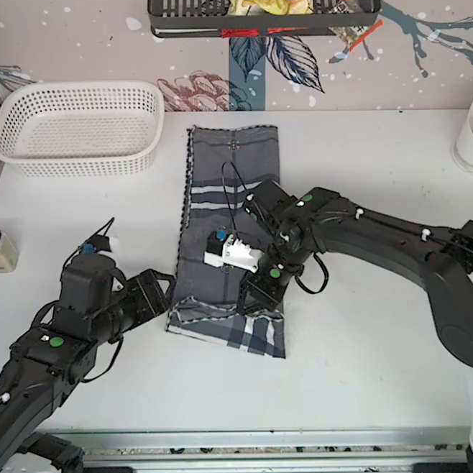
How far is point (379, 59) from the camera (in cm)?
118.4
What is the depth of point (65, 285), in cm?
64.3
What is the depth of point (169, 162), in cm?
115.5
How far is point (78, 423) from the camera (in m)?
0.822
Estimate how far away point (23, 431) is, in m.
0.534
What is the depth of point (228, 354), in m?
0.879
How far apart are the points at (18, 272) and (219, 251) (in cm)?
42.5
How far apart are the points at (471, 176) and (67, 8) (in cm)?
92.1
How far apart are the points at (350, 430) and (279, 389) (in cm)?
12.3
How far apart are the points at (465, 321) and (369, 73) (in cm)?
78.3
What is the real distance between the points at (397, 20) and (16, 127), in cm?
87.4
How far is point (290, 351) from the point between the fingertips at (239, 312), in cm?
11.1
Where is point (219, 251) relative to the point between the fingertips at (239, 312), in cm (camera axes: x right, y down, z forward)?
-3.3, -11.1, -5.2
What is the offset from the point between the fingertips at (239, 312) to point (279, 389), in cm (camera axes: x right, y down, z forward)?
6.5, 11.8, -2.6
